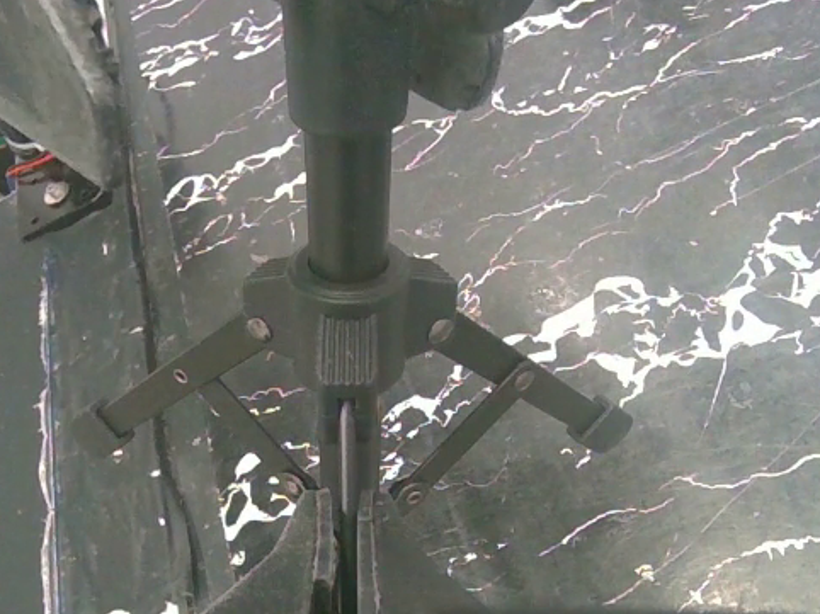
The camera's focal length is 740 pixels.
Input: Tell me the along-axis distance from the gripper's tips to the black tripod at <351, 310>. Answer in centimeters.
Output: 2.3
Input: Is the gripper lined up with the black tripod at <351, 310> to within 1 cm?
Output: no
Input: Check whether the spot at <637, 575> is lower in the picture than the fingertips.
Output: yes
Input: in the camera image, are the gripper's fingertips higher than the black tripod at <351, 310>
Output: no
